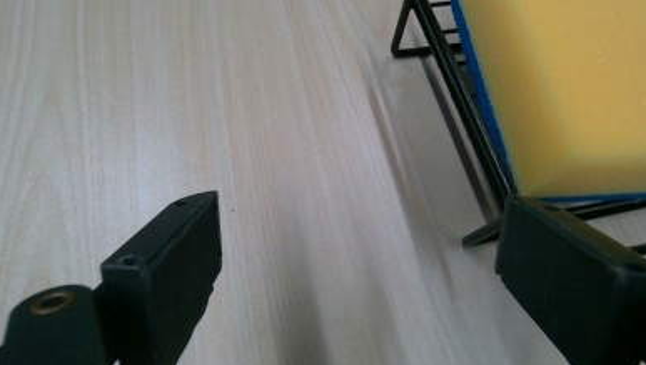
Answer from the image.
From where the camera stands, is the spot at (x=292, y=239) or the spot at (x=561, y=185) closer?

The spot at (x=561, y=185)

Is the spot at (x=451, y=22) at less than 3.4 in from the camera?

No

Check if the spot at (x=364, y=100) is closer to camera than the spot at (x=486, y=105).

No

camera to the spot at (x=236, y=259) distance pls
Roughly is fine.

Around 6 in

Give an estimate of the distance between the spot at (x=561, y=185) and the spot at (x=236, y=259). Roughly is fine.

Around 5 in

